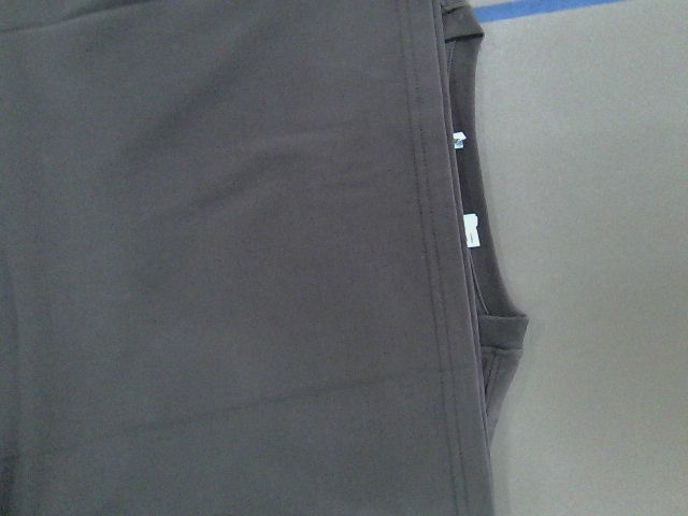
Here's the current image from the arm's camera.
**I'd like the distance from the camera to the spot at column 616, row 145. Answer in centimeters.**
That's 28.2 cm.

**Tell me the distance from the camera to the spot at column 615, row 364. Answer in centimeters.**
I'd say 27.5 cm.

**Estimate depth: the spot at column 518, row 301. Answer in centimeters.**
Depth: 28.4 cm.

**Where along the depth axis is the spot at column 29, row 376, counting from the camera? Answer in centimeters.**
I'd estimate 31.5 cm.

